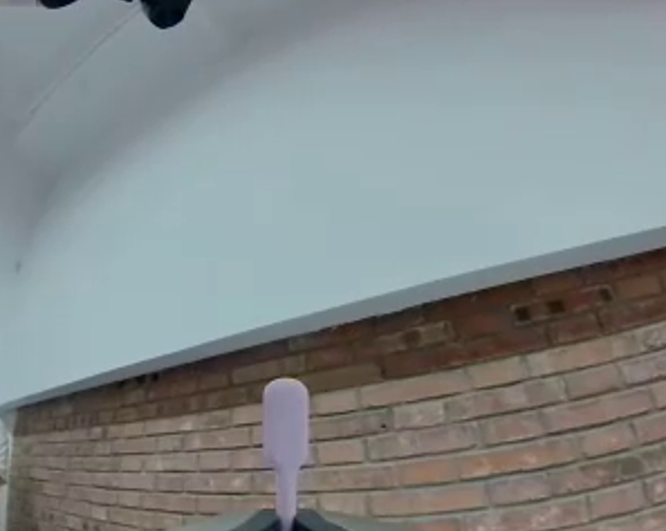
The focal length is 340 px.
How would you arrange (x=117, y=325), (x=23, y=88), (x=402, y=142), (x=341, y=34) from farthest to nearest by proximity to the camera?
(x=23, y=88), (x=341, y=34), (x=117, y=325), (x=402, y=142)

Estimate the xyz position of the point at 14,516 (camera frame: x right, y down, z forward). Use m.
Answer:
(-1.541, 1.157, 0.924)

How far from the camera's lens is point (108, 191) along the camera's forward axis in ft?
4.849

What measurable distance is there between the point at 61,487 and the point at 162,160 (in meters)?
1.437

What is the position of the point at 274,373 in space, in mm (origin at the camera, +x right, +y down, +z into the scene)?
(-146, 272, 819)

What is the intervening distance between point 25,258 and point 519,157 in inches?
101.73

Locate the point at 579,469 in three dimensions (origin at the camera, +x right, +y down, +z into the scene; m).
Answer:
(0.468, 0.347, 0.487)

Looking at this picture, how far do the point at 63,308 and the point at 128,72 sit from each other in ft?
4.510

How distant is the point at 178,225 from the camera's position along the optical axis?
3.501 ft

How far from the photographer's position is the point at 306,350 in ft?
2.687

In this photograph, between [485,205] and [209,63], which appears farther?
[209,63]

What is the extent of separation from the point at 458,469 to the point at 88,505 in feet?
4.004

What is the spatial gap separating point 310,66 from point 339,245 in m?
0.855

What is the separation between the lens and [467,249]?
0.656 meters

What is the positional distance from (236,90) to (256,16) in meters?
0.563

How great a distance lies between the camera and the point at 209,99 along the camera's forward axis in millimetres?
1445

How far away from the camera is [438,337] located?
72.0 cm

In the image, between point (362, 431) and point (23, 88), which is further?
point (23, 88)

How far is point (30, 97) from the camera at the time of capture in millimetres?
1595

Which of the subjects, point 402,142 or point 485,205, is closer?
point 485,205

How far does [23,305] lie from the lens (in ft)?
4.650

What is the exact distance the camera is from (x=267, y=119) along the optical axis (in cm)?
115.3

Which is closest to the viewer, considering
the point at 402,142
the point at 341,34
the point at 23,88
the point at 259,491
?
the point at 259,491
